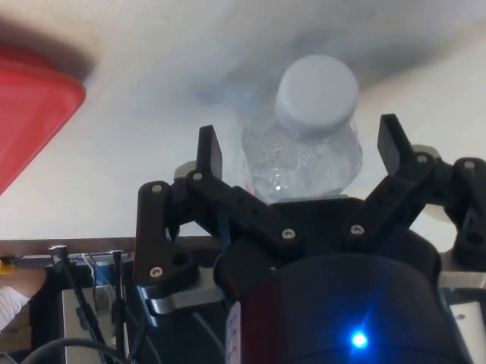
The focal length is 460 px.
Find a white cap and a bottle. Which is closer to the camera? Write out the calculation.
White cap: at (316, 101), depth ≈ 18.0 cm
Bottle: at (302, 152), depth ≈ 21.2 cm
Comparison: 18.0 < 21.2
Answer: white cap
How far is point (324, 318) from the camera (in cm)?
10.4
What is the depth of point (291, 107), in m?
0.181
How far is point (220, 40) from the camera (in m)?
0.199
